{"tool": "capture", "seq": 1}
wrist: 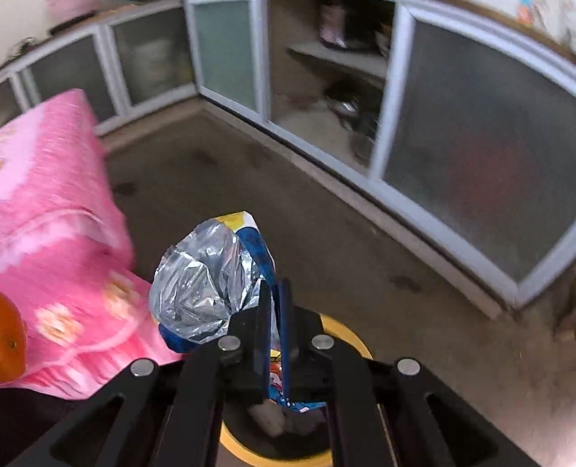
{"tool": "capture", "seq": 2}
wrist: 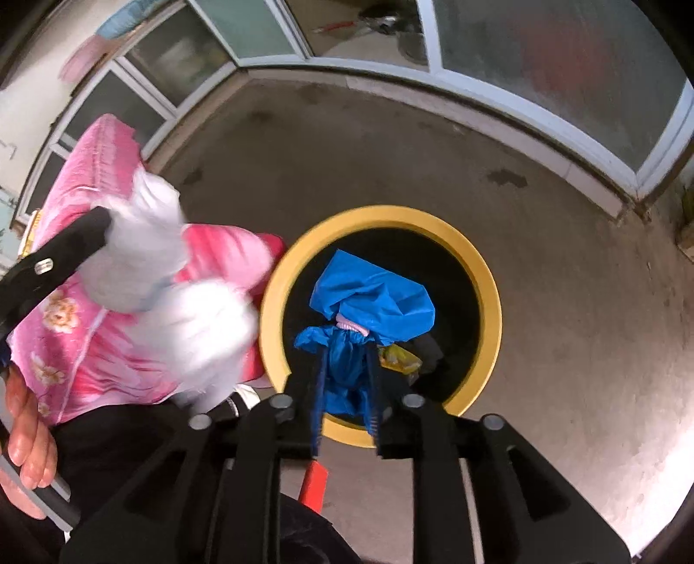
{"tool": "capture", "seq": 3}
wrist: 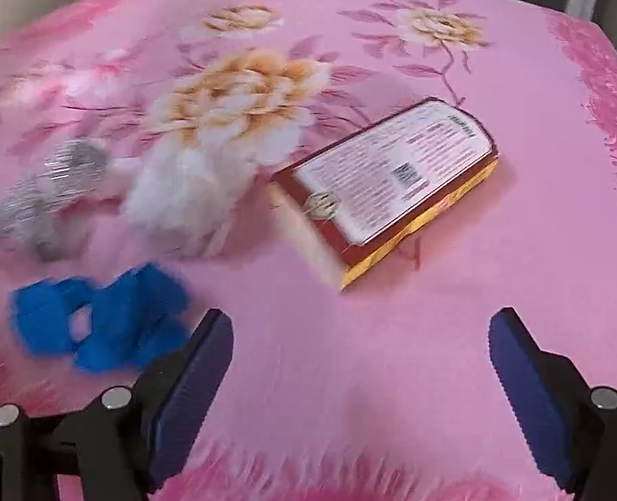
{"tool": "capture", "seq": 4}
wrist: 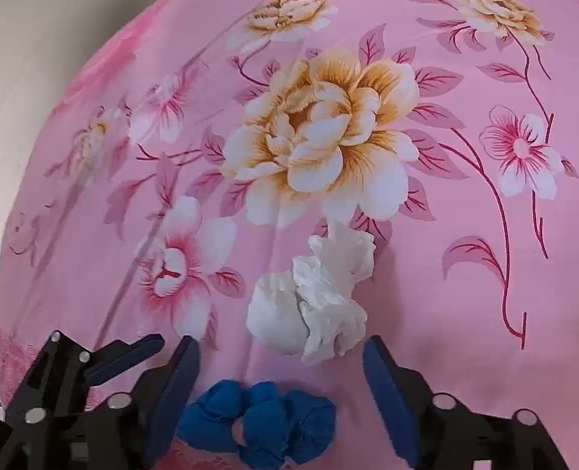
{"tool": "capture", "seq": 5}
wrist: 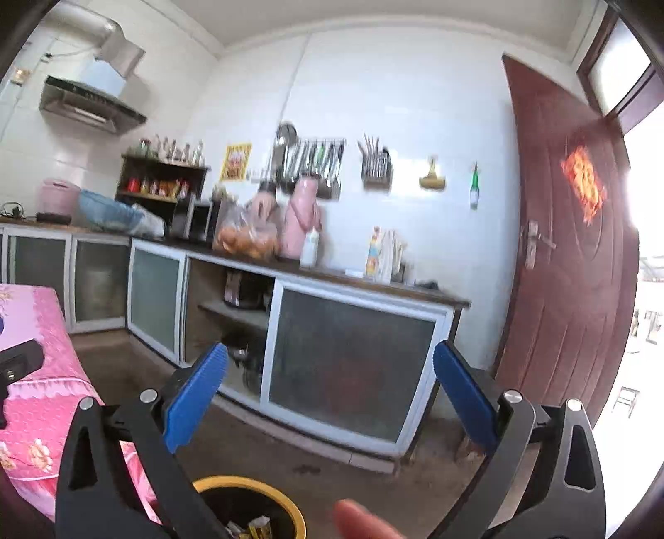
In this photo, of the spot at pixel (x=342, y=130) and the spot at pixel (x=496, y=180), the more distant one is the spot at pixel (x=342, y=130).
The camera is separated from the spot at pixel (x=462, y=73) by 1.180 m.
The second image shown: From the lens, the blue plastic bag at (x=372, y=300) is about 0.132 m away.
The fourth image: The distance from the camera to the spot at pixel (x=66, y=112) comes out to 0.343 m.
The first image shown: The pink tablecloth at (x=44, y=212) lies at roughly 0.238 m from the camera.
